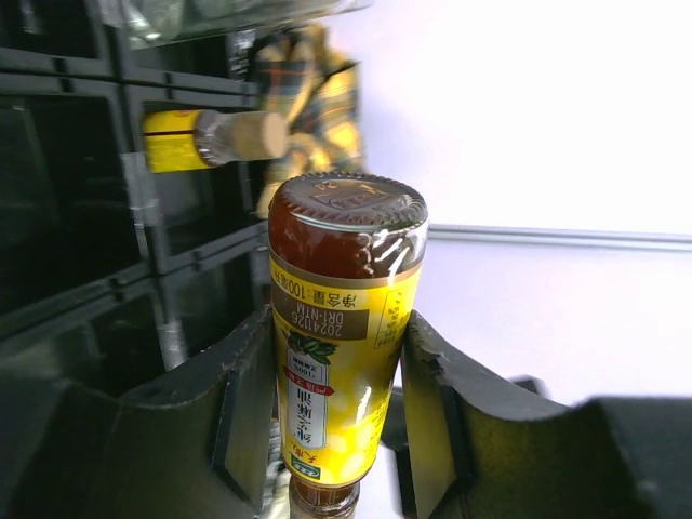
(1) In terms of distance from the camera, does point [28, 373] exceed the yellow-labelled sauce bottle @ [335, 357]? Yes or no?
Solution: yes
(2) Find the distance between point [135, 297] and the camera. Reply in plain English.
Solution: Point [135, 297] sits about 29.1 cm away.
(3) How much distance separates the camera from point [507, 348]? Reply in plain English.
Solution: The depth is 85.7 cm.
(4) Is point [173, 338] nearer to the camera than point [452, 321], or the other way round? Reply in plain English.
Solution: Closer: point [173, 338]
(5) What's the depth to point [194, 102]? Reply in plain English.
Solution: About 29.9 cm.
